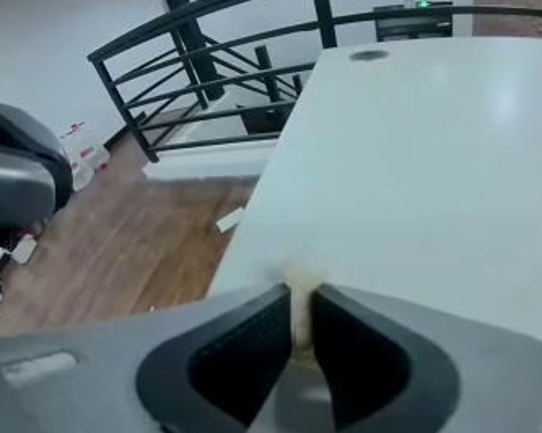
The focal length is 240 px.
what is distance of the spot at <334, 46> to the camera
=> Close to 0.84 meters.
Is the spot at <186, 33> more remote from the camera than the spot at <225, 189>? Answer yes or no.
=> Yes
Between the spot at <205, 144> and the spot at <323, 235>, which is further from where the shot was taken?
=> Farther: the spot at <205, 144>
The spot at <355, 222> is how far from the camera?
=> 0.14 meters, roughly.
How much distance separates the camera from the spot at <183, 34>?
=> Maybe 1.79 meters.
